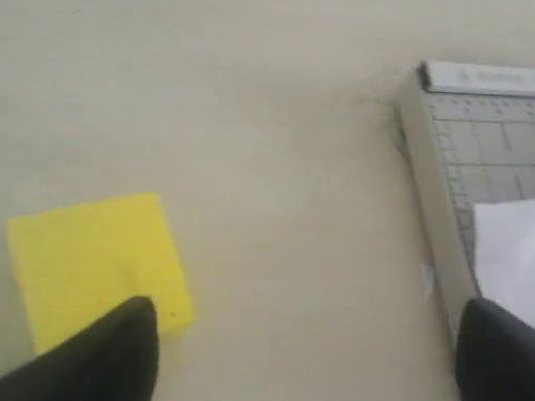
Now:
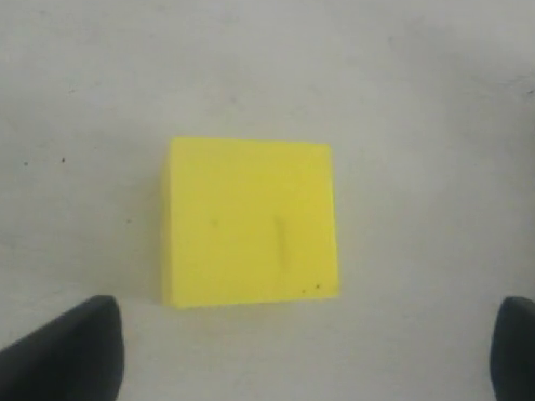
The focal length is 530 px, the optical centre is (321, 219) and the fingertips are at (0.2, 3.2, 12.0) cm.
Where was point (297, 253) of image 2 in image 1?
[147, 290]
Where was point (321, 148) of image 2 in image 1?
[150, 194]
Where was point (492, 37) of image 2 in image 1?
[311, 63]
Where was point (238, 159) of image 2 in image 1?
[73, 223]
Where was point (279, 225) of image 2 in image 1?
[124, 270]
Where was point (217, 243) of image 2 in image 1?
[68, 299]
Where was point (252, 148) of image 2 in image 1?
[84, 211]
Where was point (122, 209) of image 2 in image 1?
[0, 295]
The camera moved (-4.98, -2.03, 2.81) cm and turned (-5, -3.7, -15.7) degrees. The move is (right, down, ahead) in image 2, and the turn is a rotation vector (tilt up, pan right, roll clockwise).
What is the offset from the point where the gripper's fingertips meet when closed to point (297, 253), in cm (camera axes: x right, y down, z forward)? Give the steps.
Same point in image 1: (147, 290)
Lens distortion: small
With the camera's turn undone = (147, 290) rotated by (5, 3.7, 15.7) degrees = (178, 199)
Shift in x = 178 - 297 = -119 px
Pixels from centre = 178 - 321 = -143 px
Depth = (focal length * move right - pixels from centre * move ahead) / shift = (530 * (-4.98) - (-143) * 2.81) / (-119) = (-2639.4 - (-401.83)) / (-119) = -2237.57 / (-119) = 18.8 cm
Right of the camera = (x - centre x) * depth / focal length = (297 - 321) * 18.8 / 530 = -0.9 cm
Down from the camera = (y - centre y) * depth / focal length = (253 - 219) * 18.8 / 530 = 1.2 cm
From the fingertips = (right, down, depth) - fingertips = (-0.9, 1.2, 18.8) - (0.2, 3.2, 12.0) = (-1.1, -2.0, 6.8) cm
Is that point where the fingertips would close? no
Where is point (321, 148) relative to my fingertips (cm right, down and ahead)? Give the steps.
Same point in image 1: (150, 194)
Lens distortion: small
With the camera's turn undone = (150, 194) rotated by (5, 3.7, 15.7) degrees = (204, 108)
Shift in x = 204 - 321 = -117 px
Pixels from centre = 204 - 321 = -117 px
Depth = (focal length * move right - pixels from centre * move ahead) / shift = (530 * (-4.98) - (-117) * 2.81) / (-117) = (-2639.4 - (-328.77)) / (-117) = -2310.63 / (-117) = 19.7 cm
Right of the camera = (x - centre x) * depth / focal length = (321 - 321) * 19.7 / 530 = 0.0 cm
Down from the camera = (y - centre y) * depth / focal length = (148 - 219) * 19.7 / 530 = -2.6 cm
From the fingertips = (right, down, depth) - fingertips = (0.0, -2.6, 19.7) - (0.2, 3.2, 12.0) = (-0.2, -5.8, 7.7) cm
Is that point where the fingertips would close? no
